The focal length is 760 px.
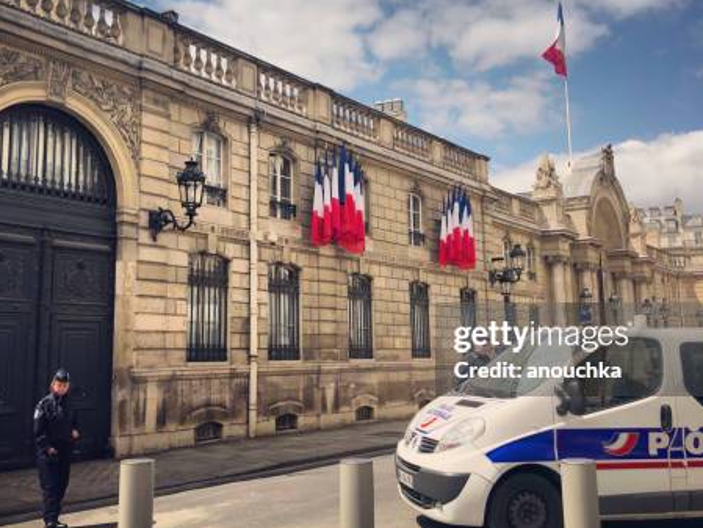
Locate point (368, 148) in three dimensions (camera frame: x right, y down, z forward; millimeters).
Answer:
(470, -3165, 20678)

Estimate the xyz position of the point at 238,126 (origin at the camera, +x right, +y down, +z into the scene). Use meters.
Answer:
(-2.50, -3.05, 16.75)

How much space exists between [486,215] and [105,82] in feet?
52.8

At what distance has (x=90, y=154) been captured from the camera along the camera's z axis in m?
13.8

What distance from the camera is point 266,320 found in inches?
673

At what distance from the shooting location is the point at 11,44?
1230cm

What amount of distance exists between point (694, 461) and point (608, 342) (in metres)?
1.31

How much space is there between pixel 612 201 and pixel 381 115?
2299 centimetres

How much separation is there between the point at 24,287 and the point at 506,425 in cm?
884

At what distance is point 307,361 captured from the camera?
18211 mm

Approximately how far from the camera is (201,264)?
15.6m

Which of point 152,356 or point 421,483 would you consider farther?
point 152,356

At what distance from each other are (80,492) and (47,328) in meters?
3.47

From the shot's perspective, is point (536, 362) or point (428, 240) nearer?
point (536, 362)

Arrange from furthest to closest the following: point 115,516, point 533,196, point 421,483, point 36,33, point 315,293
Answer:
point 533,196 > point 315,293 > point 36,33 > point 115,516 > point 421,483

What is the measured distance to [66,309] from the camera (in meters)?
13.2

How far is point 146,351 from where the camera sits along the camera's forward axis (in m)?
14.1

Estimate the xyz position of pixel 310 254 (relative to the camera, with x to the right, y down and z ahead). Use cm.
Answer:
(-99, -23, 1857)

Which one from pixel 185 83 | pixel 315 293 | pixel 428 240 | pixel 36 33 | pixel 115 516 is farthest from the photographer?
pixel 428 240

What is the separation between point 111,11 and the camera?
14187 millimetres

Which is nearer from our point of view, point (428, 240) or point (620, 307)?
point (428, 240)

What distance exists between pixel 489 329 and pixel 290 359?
7905 millimetres

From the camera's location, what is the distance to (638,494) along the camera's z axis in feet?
23.2
